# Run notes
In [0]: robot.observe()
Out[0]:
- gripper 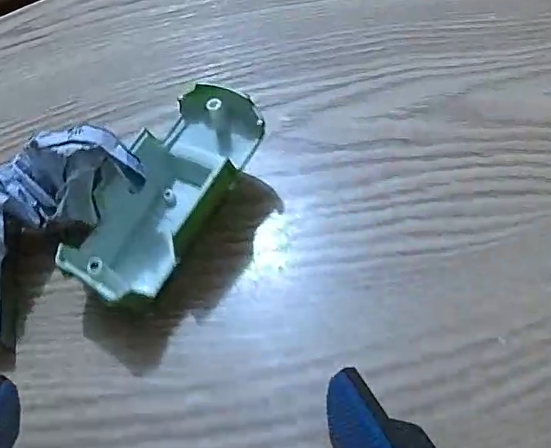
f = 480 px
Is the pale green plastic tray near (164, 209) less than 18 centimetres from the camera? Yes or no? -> yes
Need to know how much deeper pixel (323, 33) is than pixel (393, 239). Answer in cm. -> The difference in camera distance, pixel (323, 33) minus pixel (393, 239), is 6.9 centimetres.
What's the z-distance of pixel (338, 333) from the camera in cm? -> The z-distance from the camera to pixel (338, 333) is 13.6 centimetres.
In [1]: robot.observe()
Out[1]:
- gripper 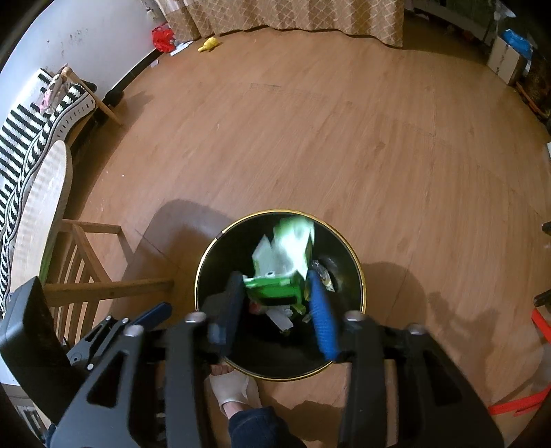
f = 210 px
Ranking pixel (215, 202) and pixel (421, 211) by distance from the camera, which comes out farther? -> Measured from the camera, the farther of pixel (215, 202) and pixel (421, 211) is pixel (215, 202).
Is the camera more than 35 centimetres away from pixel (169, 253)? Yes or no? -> yes
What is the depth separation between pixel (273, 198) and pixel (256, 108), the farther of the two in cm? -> Measured from the camera, pixel (256, 108) sits behind pixel (273, 198) by 14.0 centimetres.
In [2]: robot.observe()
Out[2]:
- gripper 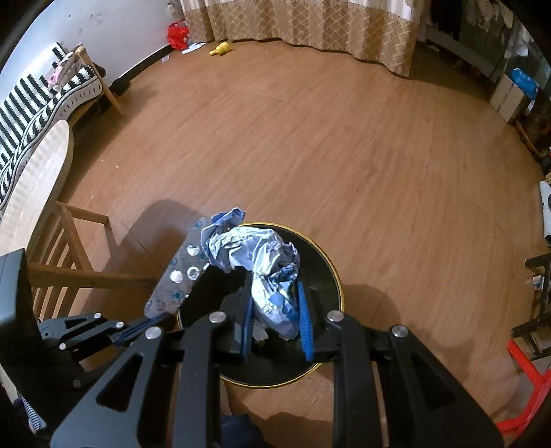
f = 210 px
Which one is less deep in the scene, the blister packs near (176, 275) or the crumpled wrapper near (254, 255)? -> Of the crumpled wrapper near (254, 255) and the blister packs near (176, 275), the one nearer the lens is the crumpled wrapper.
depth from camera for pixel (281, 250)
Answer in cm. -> Pixel (281, 250) has a depth from the camera of 11.3 centimetres.
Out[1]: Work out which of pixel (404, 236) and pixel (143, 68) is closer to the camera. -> Of pixel (404, 236) and pixel (143, 68), nearest the camera position is pixel (404, 236).
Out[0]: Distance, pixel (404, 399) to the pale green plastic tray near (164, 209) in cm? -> The distance from pixel (404, 399) to the pale green plastic tray near (164, 209) is 9.0 centimetres.
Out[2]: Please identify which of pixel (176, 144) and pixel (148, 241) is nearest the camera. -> Of pixel (176, 144) and pixel (148, 241), the one in front from the camera's view is pixel (148, 241).
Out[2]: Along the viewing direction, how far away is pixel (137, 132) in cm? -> Relative to the camera, pixel (137, 132) sits at a depth of 88.1 centimetres.
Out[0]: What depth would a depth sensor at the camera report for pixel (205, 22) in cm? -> The picture puts pixel (205, 22) at a depth of 23.8 centimetres.
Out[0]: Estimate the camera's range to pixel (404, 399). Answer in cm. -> From where the picture was taken, pixel (404, 399) is about 12.4 centimetres away.
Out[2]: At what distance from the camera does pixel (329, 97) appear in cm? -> From where the picture was taken, pixel (329, 97) is about 81.8 centimetres away.
